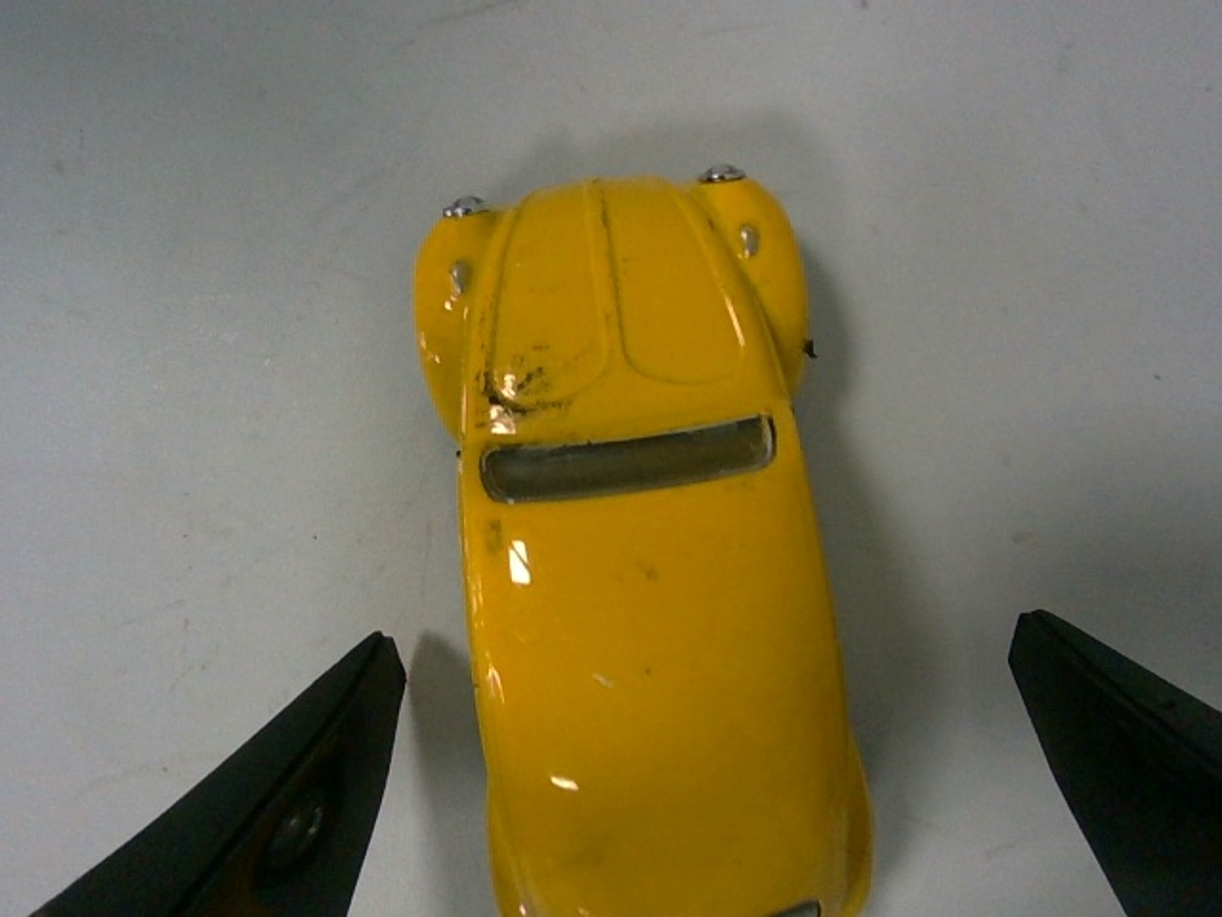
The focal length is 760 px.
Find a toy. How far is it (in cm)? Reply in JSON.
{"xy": [640, 575], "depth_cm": 8.1}
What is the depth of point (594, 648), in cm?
7.9
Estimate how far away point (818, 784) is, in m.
0.082
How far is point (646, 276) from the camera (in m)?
0.089
